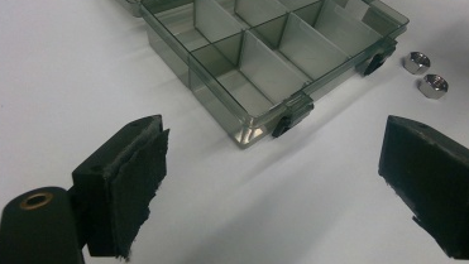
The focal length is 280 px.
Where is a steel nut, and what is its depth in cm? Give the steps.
Location: (434, 84)
Edge pixels: (424, 77), (442, 95)
Size in pixels = √((442 − 424)² + (95 − 77)²) = 25 px
Real size ≈ 2.2 cm
Distance from the camera = focal length × real size ÷ size in pixels = 280 × 2.2 ÷ 25 = 24.6 cm
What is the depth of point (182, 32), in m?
0.247
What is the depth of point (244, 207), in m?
0.168
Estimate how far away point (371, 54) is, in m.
0.225
